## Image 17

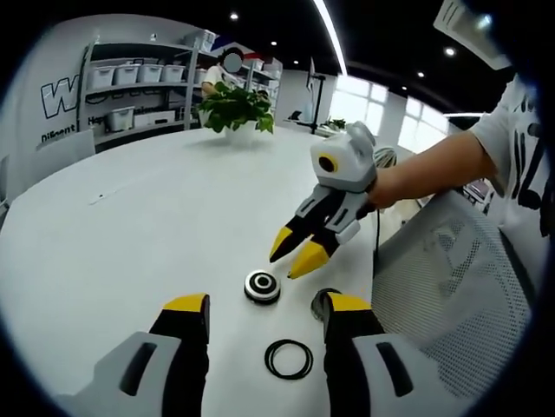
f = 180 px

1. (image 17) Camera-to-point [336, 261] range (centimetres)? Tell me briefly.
The camera depth at point [336, 261] is 27.2 cm.
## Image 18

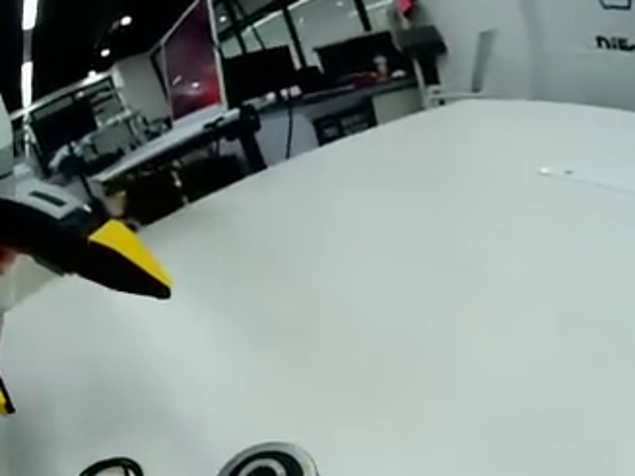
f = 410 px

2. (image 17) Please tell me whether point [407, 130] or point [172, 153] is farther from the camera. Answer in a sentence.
Between point [172, 153] and point [407, 130], the one that lies farther from the camera is point [407, 130].
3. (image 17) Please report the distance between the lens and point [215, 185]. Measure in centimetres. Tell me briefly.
The range from the camera to point [215, 185] is 43.0 cm.
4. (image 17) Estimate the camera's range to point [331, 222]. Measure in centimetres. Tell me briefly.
The distance from the camera to point [331, 222] is 20.5 cm.
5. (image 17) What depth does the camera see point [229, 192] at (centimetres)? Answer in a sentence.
The estimated depth of point [229, 192] from the camera is 40.9 cm.
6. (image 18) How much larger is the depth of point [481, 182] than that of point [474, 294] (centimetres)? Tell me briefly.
Relative to point [474, 294], point [481, 182] is further back by 17.8 cm.
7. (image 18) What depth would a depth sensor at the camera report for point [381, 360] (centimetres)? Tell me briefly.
Measured from the camera, point [381, 360] is 20.4 cm away.
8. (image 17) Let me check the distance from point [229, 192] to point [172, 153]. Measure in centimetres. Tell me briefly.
As the crow flies, point [229, 192] to point [172, 153] is 41.8 cm.
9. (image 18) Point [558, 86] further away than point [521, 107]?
Yes
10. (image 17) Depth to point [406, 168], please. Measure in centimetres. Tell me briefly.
The camera depth at point [406, 168] is 22.8 cm.
